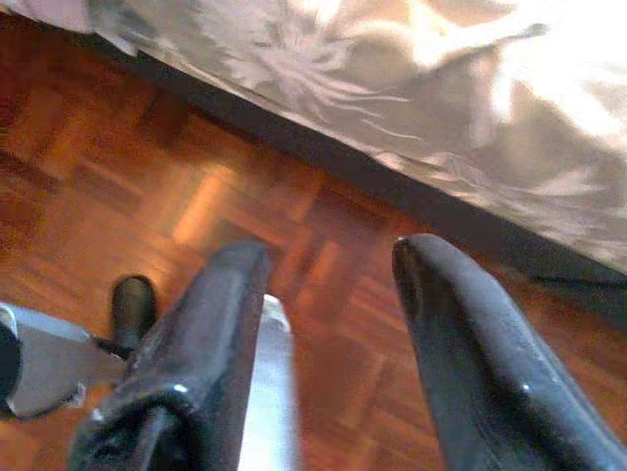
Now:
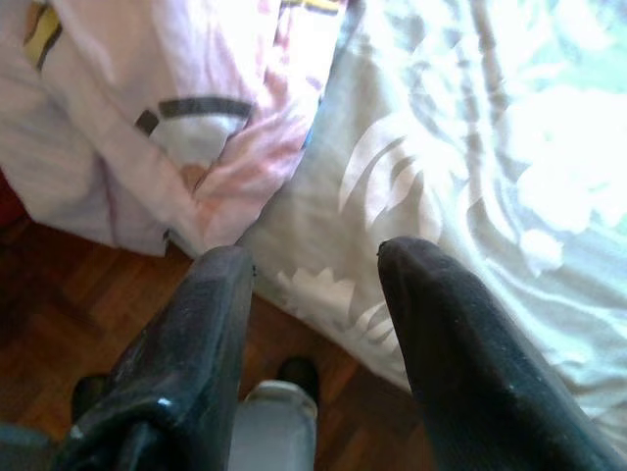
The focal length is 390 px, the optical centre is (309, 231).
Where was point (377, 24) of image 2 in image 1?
out of view
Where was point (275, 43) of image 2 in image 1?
out of view
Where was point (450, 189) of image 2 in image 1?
out of view
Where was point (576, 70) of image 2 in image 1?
out of view
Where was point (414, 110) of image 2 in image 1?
out of view
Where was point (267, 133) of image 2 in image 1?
out of view
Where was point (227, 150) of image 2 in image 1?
out of view
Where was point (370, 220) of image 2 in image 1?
out of view
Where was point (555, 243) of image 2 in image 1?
out of view
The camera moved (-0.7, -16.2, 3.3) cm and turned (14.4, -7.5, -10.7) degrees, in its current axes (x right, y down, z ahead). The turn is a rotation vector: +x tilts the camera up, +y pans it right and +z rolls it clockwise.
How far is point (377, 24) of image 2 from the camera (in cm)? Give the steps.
Match in image 1: out of view, so can't triangulate
Depth by eye ≈ 28.3 cm
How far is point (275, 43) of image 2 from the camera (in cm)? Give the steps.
Match in image 1: out of view, so can't triangulate
Depth by eye ≈ 23.2 cm
